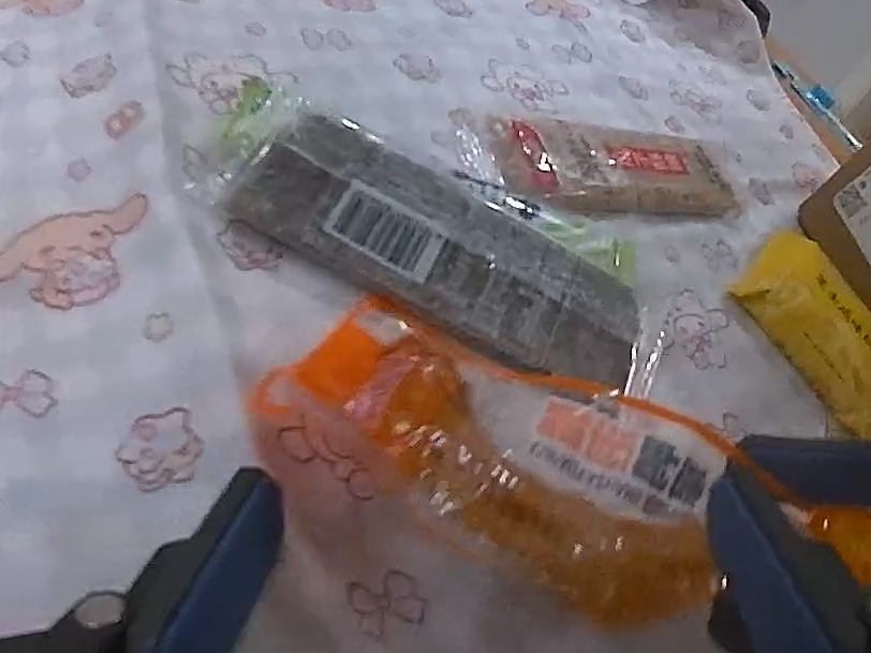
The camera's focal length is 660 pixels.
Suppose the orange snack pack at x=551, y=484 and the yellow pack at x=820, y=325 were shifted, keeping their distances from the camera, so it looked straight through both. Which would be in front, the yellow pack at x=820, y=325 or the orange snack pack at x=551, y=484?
the orange snack pack
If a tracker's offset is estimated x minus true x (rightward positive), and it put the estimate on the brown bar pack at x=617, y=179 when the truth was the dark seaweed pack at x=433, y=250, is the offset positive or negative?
positive
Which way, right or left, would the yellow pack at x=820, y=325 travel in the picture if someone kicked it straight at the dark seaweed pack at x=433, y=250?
left
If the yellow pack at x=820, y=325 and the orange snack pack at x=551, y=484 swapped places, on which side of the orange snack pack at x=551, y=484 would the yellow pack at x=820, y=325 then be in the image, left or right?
left
